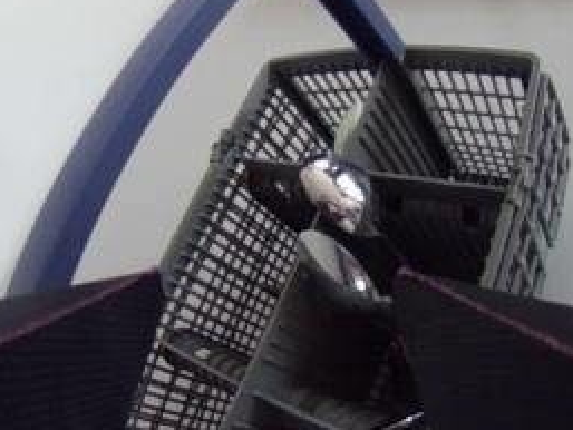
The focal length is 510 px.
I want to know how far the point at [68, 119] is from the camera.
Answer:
599 mm
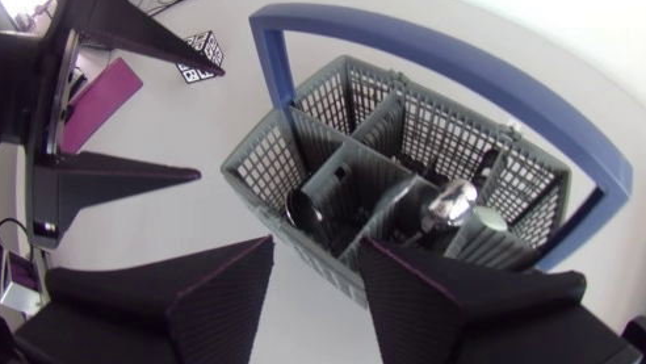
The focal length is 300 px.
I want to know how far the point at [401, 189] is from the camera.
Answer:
186 mm
